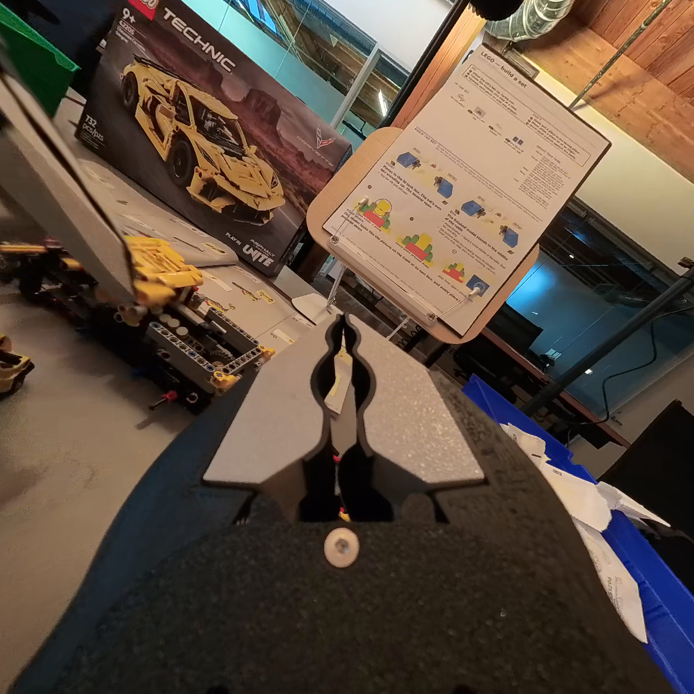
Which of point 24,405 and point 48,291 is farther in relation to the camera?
point 48,291

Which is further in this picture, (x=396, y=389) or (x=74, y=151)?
(x=74, y=151)

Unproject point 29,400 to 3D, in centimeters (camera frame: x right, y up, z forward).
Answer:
(-17.4, -2.9, 16.0)

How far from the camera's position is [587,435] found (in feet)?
5.618

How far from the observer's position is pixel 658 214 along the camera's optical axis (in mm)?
2990

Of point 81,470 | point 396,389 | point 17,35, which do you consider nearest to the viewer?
point 396,389

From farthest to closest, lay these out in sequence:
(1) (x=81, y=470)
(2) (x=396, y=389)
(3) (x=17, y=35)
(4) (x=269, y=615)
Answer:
(3) (x=17, y=35)
(1) (x=81, y=470)
(2) (x=396, y=389)
(4) (x=269, y=615)

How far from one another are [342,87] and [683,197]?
12.822 ft

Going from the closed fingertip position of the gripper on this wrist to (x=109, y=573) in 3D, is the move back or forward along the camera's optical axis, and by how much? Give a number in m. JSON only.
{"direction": "back", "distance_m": 0.102}

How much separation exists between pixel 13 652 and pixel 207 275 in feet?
1.166

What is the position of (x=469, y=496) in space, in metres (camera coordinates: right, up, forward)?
(0.026, -0.031, 0.061)

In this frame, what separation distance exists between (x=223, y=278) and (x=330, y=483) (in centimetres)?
31.1

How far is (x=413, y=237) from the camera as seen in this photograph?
46.9 cm

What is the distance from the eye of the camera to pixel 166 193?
503 millimetres

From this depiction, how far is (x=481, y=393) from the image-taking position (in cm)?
41.0

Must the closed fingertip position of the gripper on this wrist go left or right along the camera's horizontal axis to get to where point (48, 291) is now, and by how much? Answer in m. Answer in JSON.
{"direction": "left", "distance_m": 0.214}

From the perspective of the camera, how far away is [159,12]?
16.79 inches

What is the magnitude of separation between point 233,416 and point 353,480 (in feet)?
0.616

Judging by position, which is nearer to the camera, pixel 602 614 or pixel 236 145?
pixel 602 614

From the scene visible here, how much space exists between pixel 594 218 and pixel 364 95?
10.101ft

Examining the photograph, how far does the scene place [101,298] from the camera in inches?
8.13

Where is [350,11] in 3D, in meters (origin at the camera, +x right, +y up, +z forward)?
(0.037, 3.652, 3.169)

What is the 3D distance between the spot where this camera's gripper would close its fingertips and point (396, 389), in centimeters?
7.1

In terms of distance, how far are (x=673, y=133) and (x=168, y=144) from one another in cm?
445.6

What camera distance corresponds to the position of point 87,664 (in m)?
0.038

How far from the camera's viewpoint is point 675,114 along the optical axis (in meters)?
2.744

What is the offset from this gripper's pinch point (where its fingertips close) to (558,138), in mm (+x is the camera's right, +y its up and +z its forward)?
(362, 341, 345)
